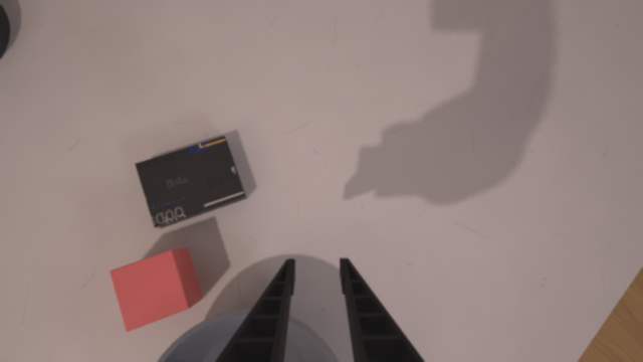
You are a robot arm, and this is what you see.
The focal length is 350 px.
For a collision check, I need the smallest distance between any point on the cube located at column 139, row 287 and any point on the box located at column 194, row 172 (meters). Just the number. 0.020
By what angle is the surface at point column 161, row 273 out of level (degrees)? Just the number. 0
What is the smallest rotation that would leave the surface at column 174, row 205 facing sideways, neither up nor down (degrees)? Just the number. 90
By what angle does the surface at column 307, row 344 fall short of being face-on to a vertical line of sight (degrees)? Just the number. 63
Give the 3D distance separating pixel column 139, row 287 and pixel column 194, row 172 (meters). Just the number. 0.084
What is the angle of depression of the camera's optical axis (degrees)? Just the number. 78
